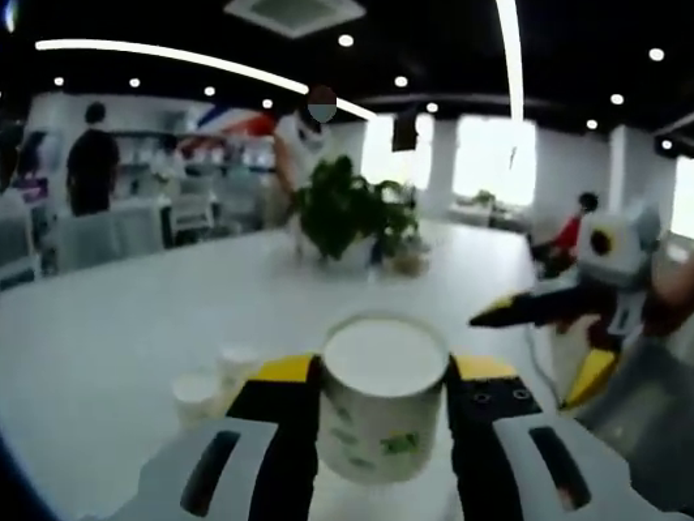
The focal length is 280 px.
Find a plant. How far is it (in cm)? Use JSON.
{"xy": [342, 209], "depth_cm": 69.8}
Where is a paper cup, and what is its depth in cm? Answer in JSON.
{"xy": [386, 361], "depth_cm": 10.2}
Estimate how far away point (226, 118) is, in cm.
454.1
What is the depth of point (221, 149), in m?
4.403
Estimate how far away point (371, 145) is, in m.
5.704
